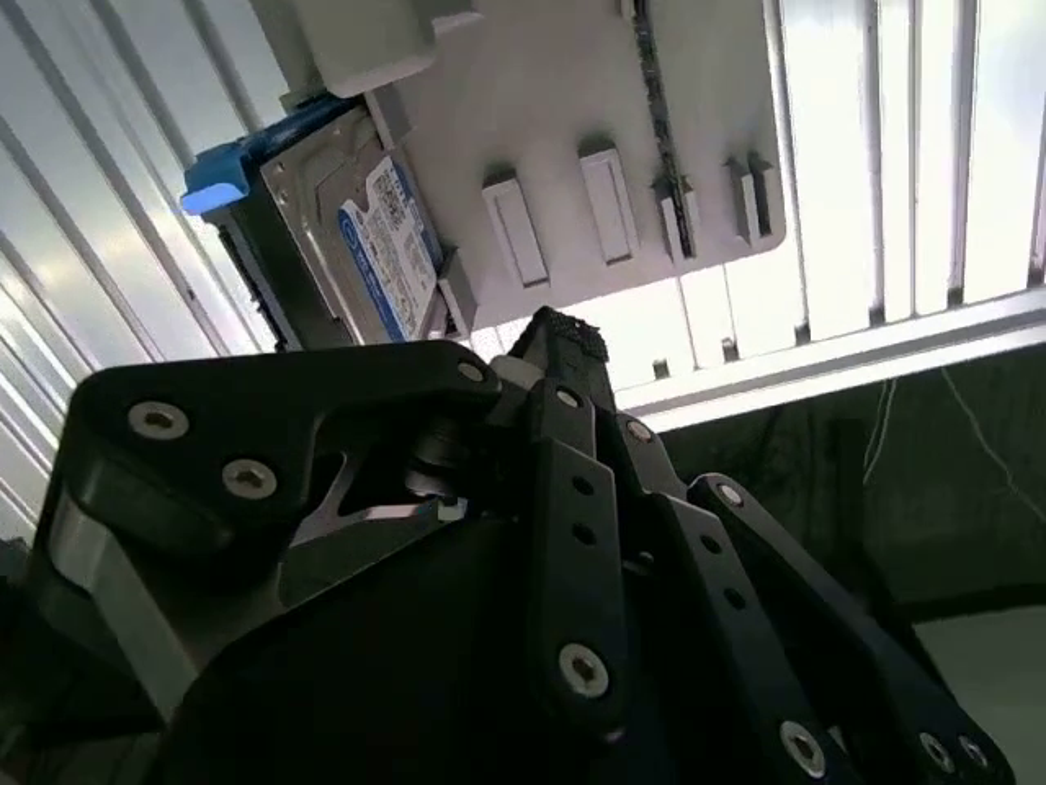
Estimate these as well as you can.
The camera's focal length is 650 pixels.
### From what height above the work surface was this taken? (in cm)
About 32.5 centimetres.

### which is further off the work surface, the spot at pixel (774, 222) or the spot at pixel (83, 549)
The spot at pixel (83, 549).

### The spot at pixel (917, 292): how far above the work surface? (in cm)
About 0.0 centimetres.

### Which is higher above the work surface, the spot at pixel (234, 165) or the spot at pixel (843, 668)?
The spot at pixel (843, 668).

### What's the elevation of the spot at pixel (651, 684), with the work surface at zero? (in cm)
About 28.0 centimetres.

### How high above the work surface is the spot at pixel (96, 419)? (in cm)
About 27.1 centimetres.

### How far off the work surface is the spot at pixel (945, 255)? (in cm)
About 0.0 centimetres.

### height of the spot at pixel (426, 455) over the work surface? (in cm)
About 24.0 centimetres.

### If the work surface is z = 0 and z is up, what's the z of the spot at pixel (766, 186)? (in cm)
About 3.0 centimetres.

